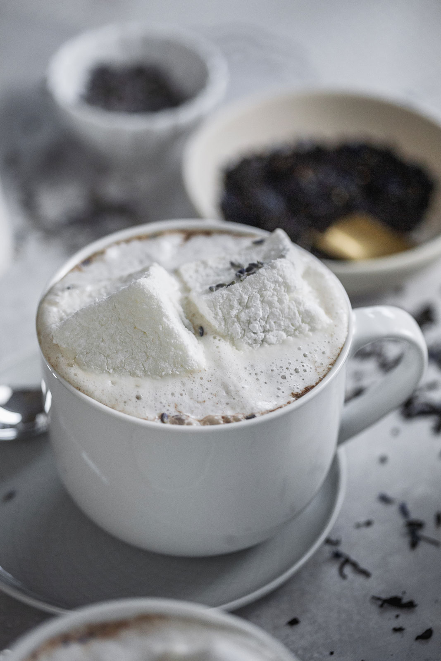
- the mug rim seen at [177, 227] depth estimate: 309 millimeters
- depth reading for the square marshmallow piece seen at [254, 296]: 273 millimeters
- camera-to-point [400, 502] distance: 331 millimeters
- depth order point [374, 532] vs point [194, 450] - farther: Point [374, 532]
- depth reading for point [12, 248]: 441 millimeters
